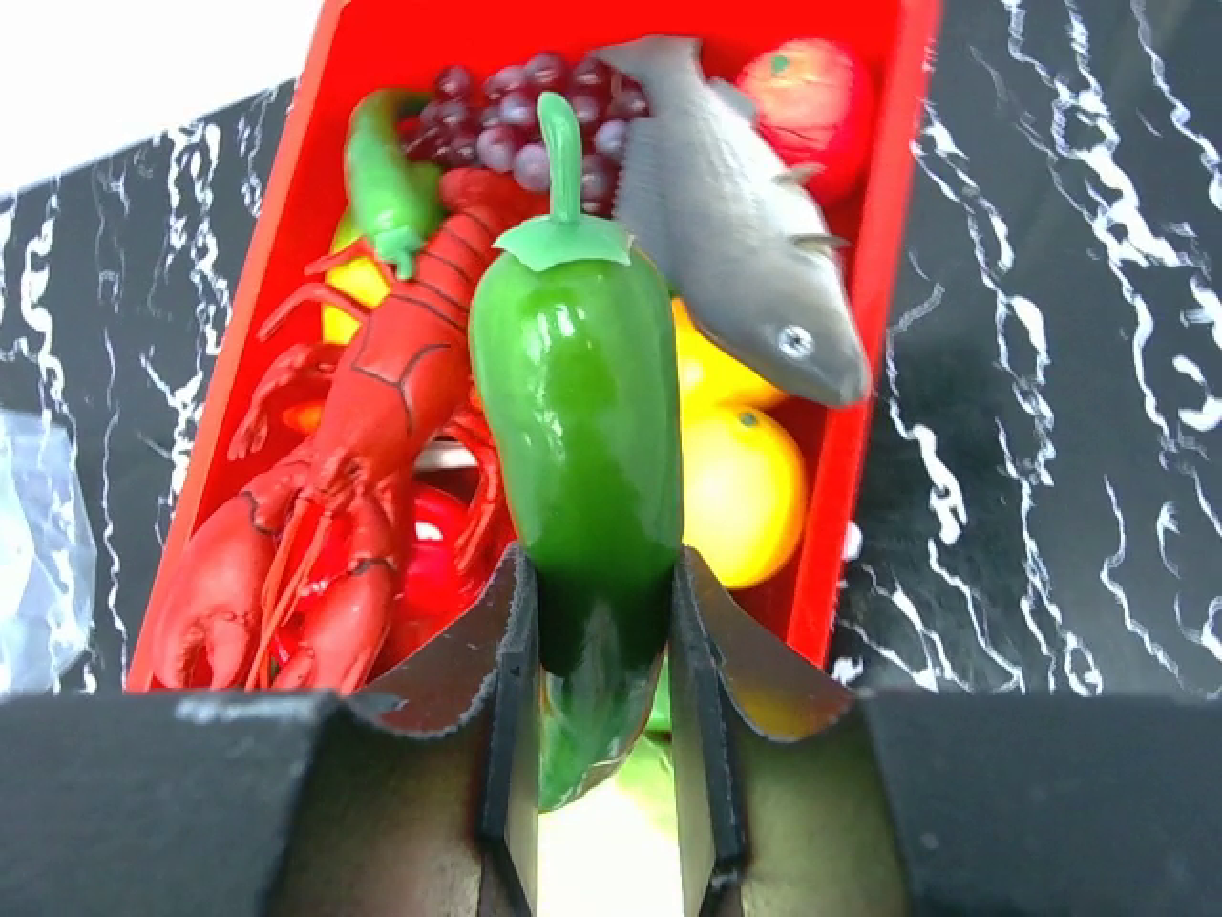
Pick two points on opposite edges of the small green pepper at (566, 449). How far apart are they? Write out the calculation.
Actual size ≈ 2.9 cm
Opposite edges: (501, 458), (678, 436)
Size in the image = √((678 - 501)² + (458 - 436)²) = 178 px
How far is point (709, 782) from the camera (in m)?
0.08
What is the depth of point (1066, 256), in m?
0.34
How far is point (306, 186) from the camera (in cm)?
36.4
